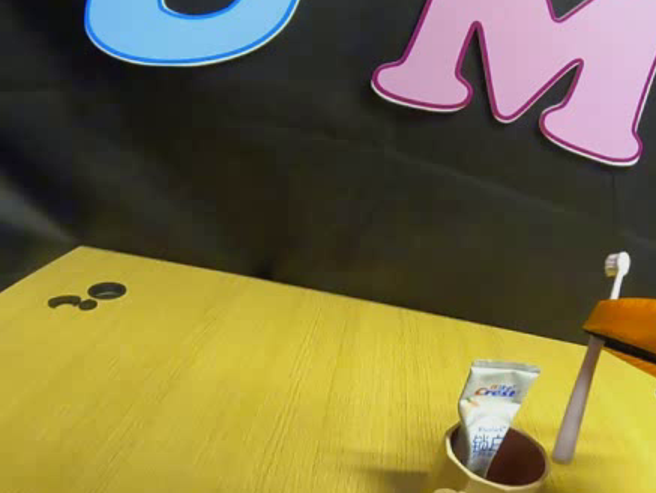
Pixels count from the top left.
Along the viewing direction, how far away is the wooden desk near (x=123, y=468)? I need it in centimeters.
31.1 cm
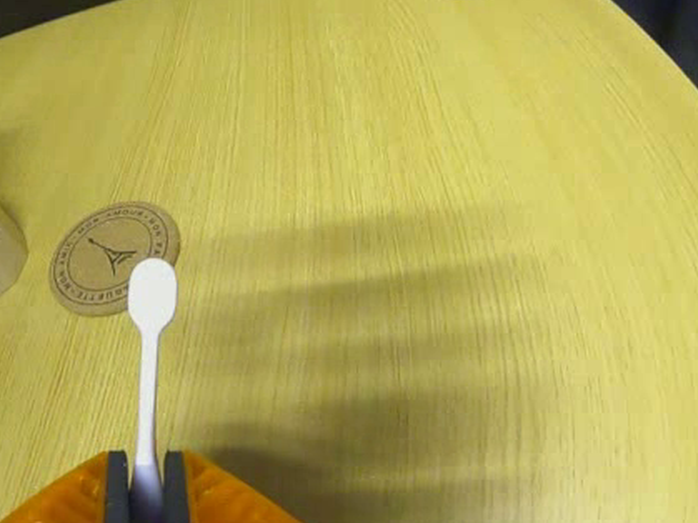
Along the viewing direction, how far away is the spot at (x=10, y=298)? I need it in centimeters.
29.3 cm
